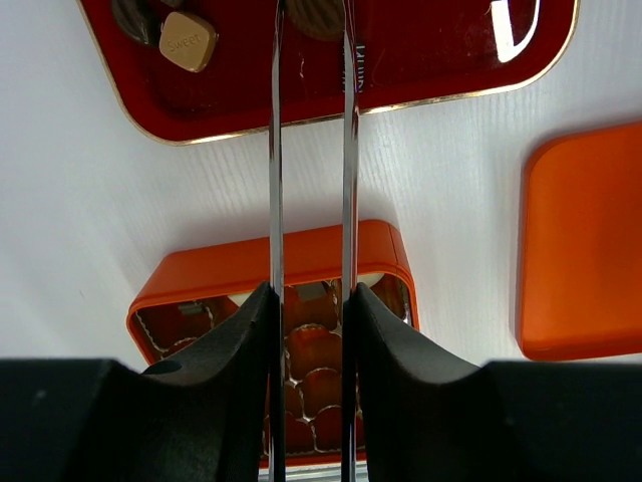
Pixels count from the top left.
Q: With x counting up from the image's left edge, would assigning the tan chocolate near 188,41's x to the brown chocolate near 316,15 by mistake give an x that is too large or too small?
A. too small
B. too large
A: A.
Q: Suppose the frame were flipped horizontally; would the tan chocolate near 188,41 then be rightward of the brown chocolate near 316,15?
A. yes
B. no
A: A.
